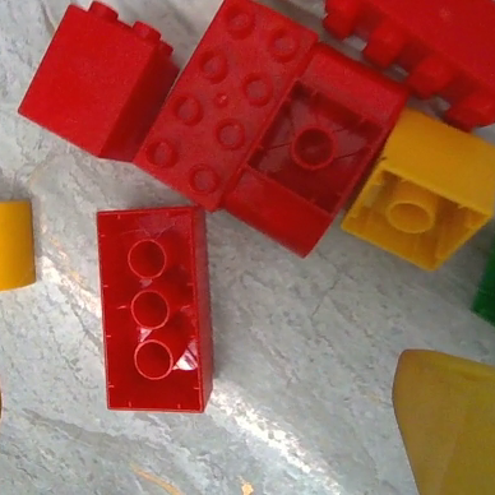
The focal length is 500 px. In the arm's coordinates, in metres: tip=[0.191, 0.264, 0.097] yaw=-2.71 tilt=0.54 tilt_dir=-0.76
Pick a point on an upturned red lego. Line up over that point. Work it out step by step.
Upturned red lego: at (155, 306)
Going straight down, the gripper lands at: (246, 303)
Gap right in the image ≈ -0.028 m
Gap up in the image ≈ 0.001 m
Image right, in the arm's axes = (cos(yaw), sin(yaw)) = (cos(-2.71), sin(-2.71)) = (-0.908, -0.418)
Image up, in the arm's axes = (-sin(yaw), cos(yaw)) = (0.418, -0.908)
Move = gap right × image right + gap up × image up = -0.028 × (-0.908, -0.418) + 0.001 × (0.418, -0.908) = (0.026, 0.011) m
Target = tip + move = (0.191, 0.264) + (0.026, 0.011) = (0.217, 0.275) m
Length of the move = √(0.026² + 0.011²) = 0.028 m
Lined up before the move (within 0.02 m)? 0.028 ≥ 0.02, so no
